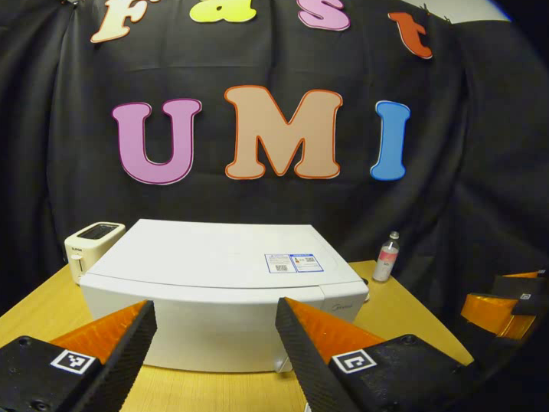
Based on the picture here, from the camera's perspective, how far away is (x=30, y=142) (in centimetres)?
49.5

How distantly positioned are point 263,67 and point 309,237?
55.5 centimetres

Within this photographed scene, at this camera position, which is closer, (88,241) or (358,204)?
(88,241)

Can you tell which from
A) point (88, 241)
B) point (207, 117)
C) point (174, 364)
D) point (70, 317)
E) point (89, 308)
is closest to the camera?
point (89, 308)

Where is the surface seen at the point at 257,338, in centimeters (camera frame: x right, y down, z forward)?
(-1.1, 19.9, 28.2)

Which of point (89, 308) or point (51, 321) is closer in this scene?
point (89, 308)

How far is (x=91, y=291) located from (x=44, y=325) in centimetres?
33.9

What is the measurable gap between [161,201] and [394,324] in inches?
30.51

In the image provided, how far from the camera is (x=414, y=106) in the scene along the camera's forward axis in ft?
2.264

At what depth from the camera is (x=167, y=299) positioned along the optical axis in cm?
23.6

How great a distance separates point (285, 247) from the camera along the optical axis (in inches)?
15.67

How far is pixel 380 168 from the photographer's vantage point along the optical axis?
2.410ft

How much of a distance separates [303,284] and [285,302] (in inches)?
6.20

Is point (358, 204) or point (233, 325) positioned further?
point (358, 204)

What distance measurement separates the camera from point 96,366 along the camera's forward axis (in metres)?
0.053

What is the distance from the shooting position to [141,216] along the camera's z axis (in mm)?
735

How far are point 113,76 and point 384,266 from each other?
1.096 metres

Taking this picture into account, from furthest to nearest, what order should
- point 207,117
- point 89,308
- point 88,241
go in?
1. point 207,117
2. point 88,241
3. point 89,308

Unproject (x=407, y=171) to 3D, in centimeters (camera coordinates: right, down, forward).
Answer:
(46.2, -12.3, 74.0)

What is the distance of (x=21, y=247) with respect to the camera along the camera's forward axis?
49.6 cm

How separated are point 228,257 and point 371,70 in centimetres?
77.4

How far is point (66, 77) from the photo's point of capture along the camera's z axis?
529 mm

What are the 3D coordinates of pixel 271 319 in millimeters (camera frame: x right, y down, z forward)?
(4, 157, 271)
